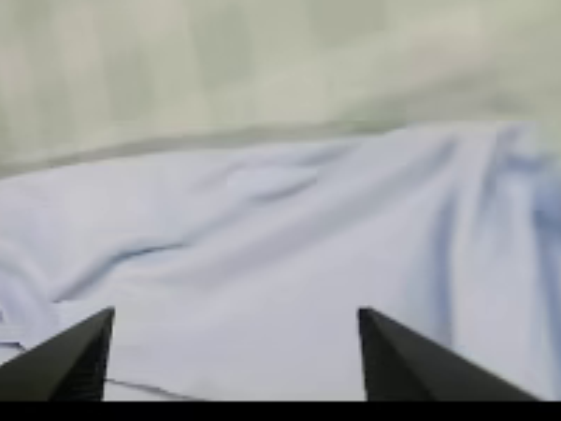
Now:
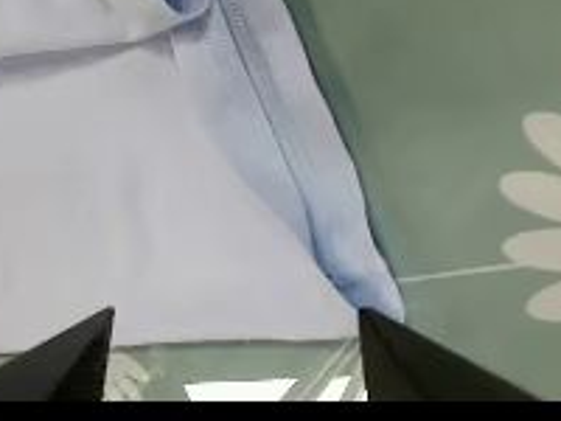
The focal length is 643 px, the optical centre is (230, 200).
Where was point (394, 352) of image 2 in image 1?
on the gripper
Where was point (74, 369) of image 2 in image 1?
on the gripper
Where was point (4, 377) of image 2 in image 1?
on the gripper
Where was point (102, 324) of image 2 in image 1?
on the gripper
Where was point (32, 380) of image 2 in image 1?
on the gripper
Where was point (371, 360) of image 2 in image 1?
on the gripper
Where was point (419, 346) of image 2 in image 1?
on the gripper
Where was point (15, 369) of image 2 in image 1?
on the gripper
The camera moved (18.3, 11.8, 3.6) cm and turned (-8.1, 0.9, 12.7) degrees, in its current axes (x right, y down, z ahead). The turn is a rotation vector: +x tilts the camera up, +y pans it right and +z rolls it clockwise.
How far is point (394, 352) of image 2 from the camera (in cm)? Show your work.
Same point in image 1: it moves with the camera, so can't triangulate
Depth ≈ 16.5 cm
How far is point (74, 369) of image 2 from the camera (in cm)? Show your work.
Same point in image 1: it moves with the camera, so can't triangulate
Depth ≈ 15.7 cm
